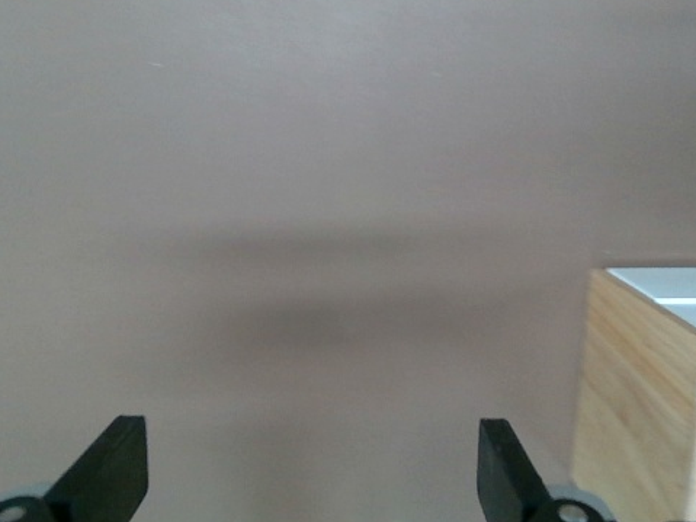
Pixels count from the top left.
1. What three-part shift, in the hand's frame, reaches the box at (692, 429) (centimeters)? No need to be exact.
Move the gripper 27cm to the right, 12cm down and 25cm forward.
